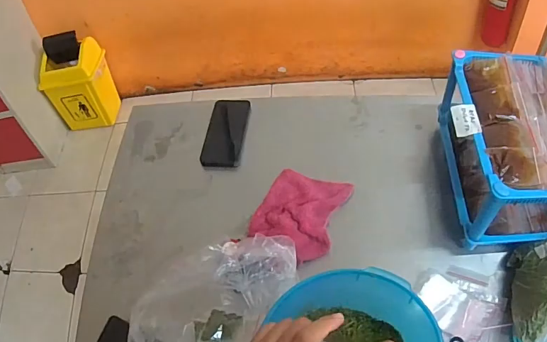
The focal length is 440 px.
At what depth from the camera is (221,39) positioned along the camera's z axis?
1.87 meters

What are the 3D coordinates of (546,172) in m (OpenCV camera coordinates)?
(0.386, -0.001, 0.531)

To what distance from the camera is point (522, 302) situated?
1.891 feet

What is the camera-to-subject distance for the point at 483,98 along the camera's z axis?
653 mm

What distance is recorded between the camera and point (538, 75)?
642 millimetres

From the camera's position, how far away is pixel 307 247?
69.6 cm

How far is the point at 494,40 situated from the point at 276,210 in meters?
1.48

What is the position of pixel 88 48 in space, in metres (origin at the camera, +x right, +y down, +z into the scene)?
(-0.843, -0.550, 1.781)

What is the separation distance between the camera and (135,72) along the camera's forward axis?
2010 millimetres

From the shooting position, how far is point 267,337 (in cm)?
36.4

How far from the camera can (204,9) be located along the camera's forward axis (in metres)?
1.72

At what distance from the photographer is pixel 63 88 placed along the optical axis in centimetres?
179.5

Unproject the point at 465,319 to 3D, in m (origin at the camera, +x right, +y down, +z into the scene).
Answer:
(0.291, 0.228, 0.590)

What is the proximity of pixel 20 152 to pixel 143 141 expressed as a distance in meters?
1.33
